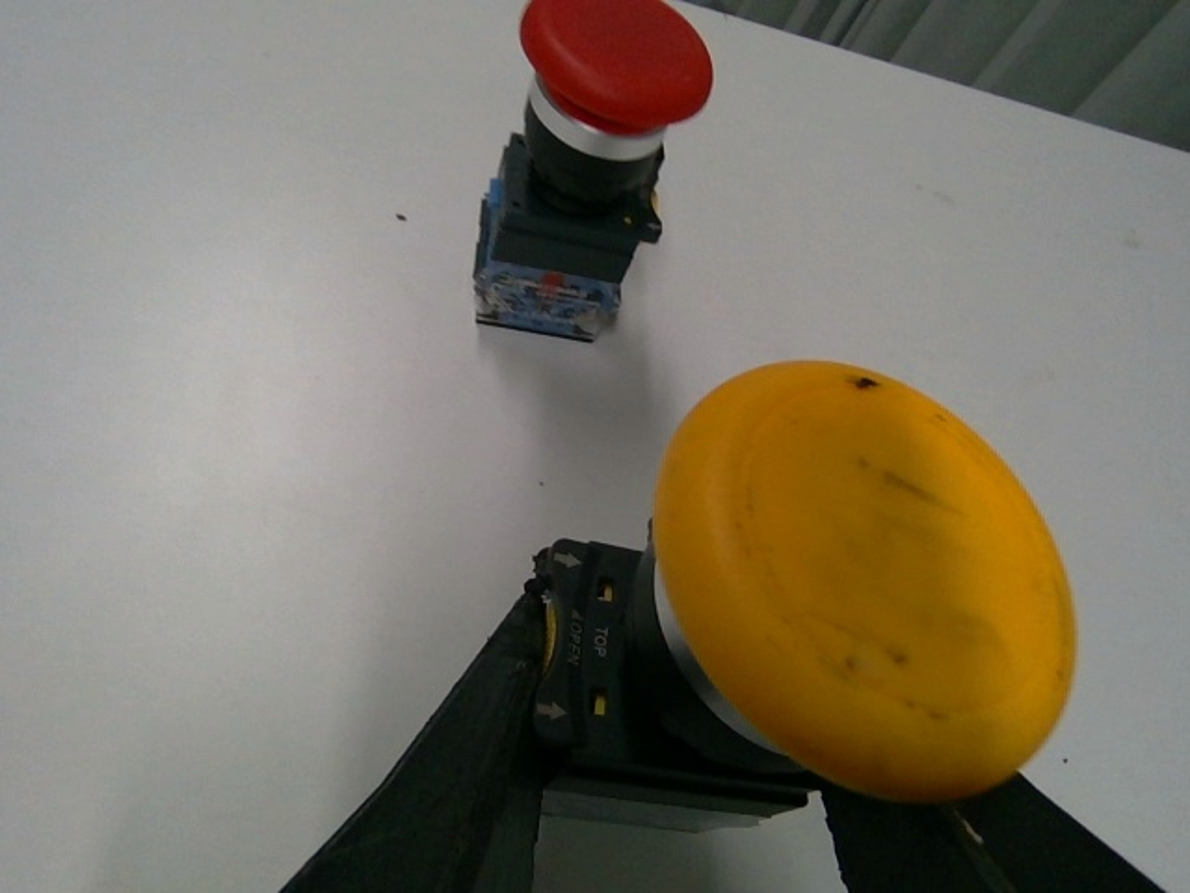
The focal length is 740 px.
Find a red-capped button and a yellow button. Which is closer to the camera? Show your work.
Red-capped button: at (621, 66), depth ≈ 13.0 cm
Yellow button: at (861, 566), depth ≈ 5.9 cm
Depths: 5.9 < 13.0
Answer: yellow button
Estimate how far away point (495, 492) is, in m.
0.166
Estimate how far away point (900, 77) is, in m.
0.310
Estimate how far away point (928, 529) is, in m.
0.062
